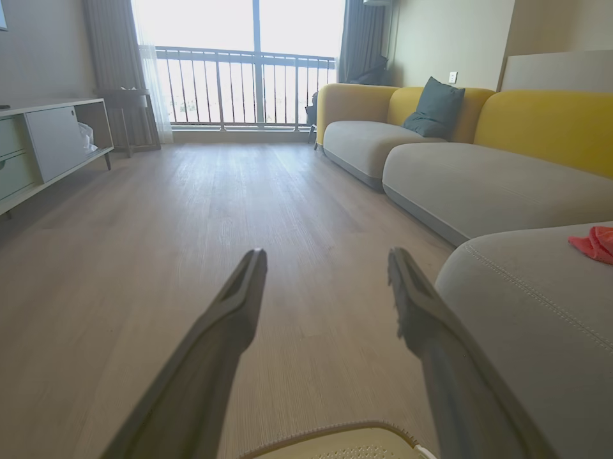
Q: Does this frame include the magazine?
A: No.
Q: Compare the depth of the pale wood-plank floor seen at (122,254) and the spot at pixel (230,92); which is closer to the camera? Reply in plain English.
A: In the comparison between the pale wood-plank floor seen at (122,254) and the spot at pixel (230,92), the closer to the camera is the pale wood-plank floor seen at (122,254).
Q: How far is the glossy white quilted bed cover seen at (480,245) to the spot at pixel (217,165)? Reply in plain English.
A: I can't spot any glossy white quilted bed cover.
